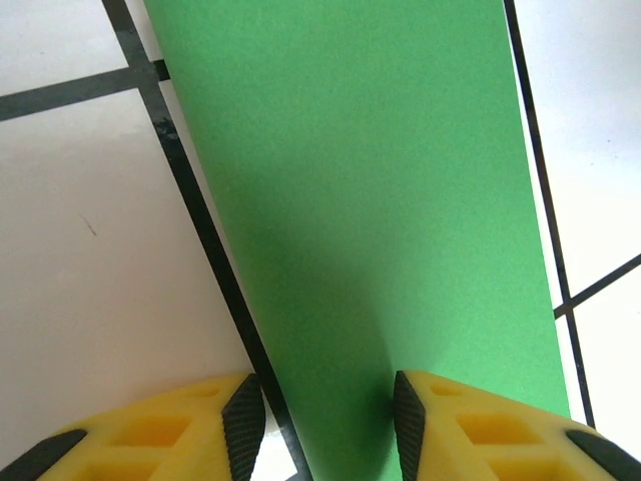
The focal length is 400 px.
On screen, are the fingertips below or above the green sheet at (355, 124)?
below
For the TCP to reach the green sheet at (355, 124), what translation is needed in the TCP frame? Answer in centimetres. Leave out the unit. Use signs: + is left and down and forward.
[-0.7, -5.6, 2.8]
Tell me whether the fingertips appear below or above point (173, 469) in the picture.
above
